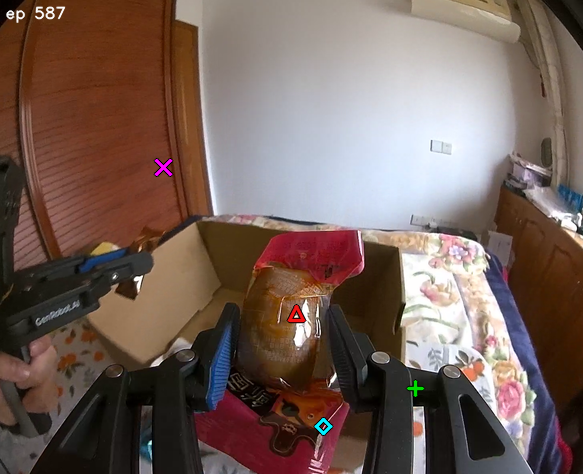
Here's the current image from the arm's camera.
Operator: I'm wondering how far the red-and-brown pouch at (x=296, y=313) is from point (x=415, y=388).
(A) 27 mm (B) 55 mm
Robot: B
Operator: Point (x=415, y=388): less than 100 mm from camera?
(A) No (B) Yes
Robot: B
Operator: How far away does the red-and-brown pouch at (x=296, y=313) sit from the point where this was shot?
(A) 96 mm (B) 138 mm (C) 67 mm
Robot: A
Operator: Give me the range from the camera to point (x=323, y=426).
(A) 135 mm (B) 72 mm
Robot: B
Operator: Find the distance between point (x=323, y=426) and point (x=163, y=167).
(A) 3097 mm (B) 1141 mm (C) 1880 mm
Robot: B
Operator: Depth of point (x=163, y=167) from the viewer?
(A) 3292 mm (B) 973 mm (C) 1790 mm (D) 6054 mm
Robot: B
